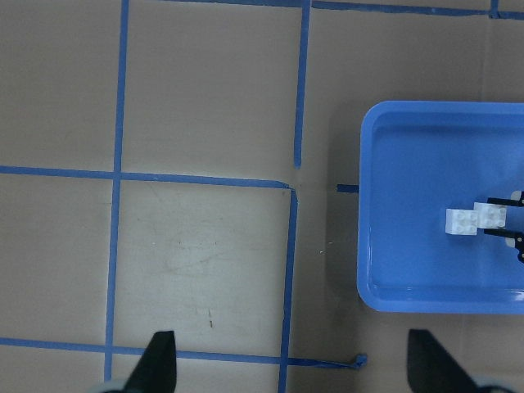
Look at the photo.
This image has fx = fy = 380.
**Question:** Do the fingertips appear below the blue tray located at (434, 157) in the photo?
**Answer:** Yes.

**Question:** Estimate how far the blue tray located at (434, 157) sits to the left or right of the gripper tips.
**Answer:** From here, 21.1 cm to the right.

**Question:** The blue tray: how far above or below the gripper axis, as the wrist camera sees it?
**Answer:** I'd say 7.2 cm up.

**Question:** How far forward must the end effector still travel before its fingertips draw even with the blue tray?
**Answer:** 35.6 cm ahead.

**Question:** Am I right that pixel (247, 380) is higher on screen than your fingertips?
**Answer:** No.

